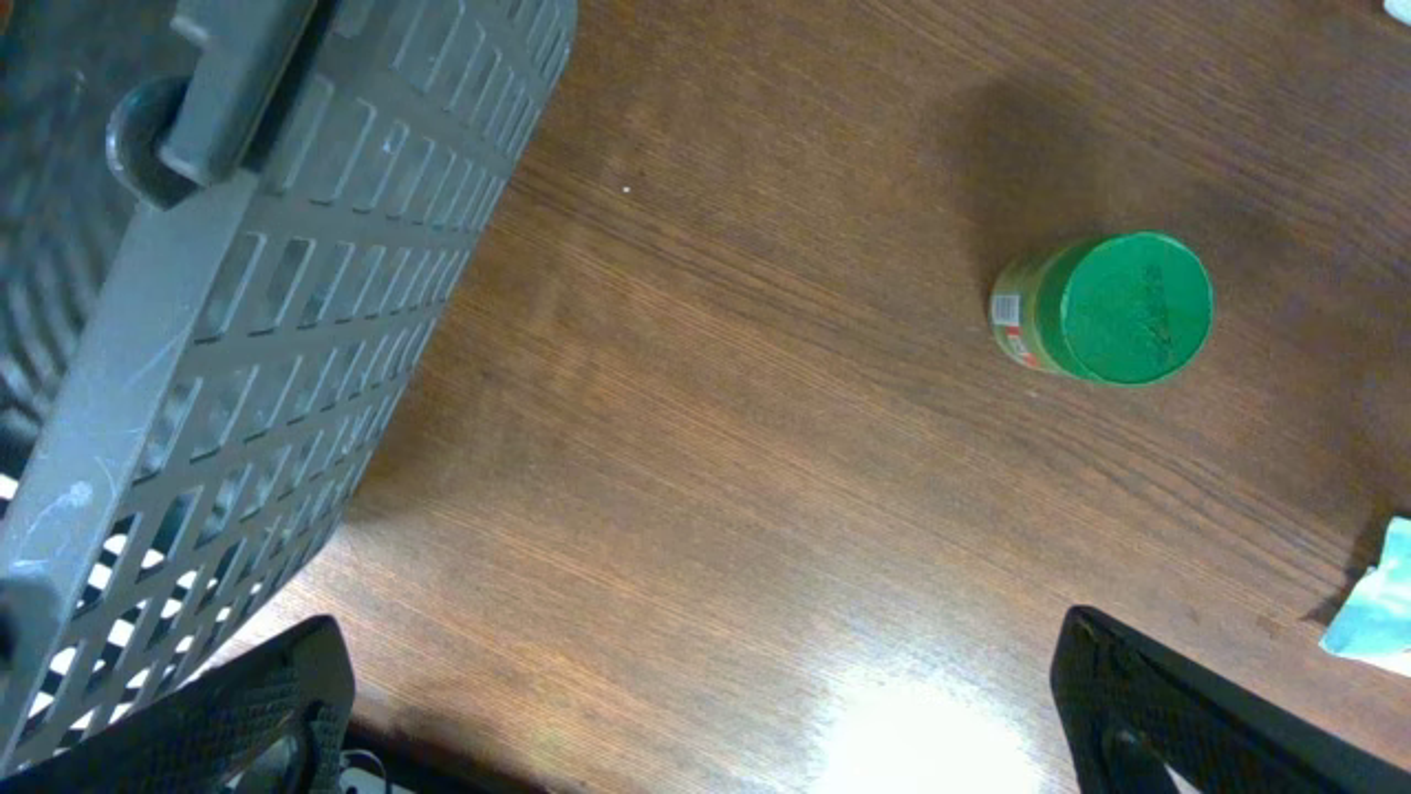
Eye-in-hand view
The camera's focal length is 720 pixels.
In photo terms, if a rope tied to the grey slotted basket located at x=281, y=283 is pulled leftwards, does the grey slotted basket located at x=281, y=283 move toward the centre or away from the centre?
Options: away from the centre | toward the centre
away from the centre
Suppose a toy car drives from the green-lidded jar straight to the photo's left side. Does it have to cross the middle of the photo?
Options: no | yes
yes
